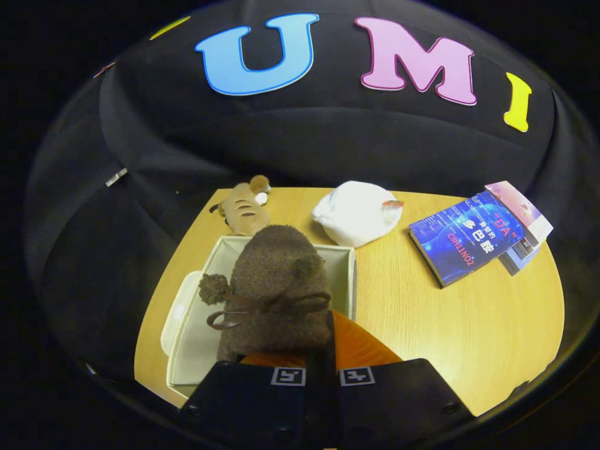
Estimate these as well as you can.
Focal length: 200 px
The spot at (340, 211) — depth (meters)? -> Approximately 0.366 m.
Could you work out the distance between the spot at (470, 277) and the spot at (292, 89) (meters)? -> Approximately 0.648 m.
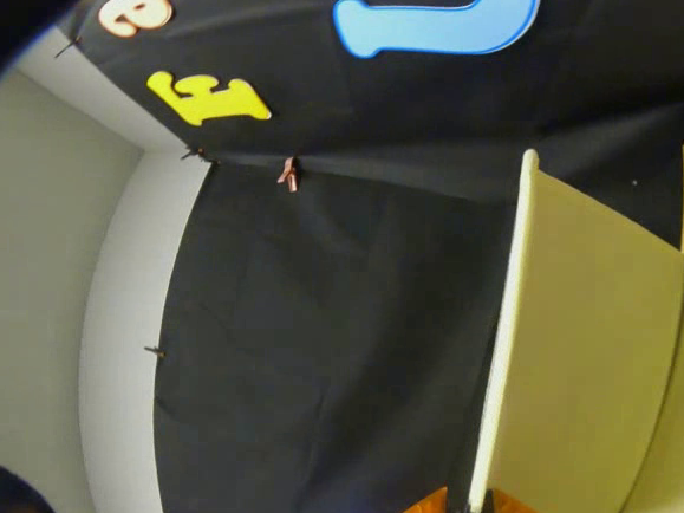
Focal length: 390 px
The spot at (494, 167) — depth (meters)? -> Approximately 0.858 m.
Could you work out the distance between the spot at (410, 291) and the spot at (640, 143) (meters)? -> Approximately 0.672 m.
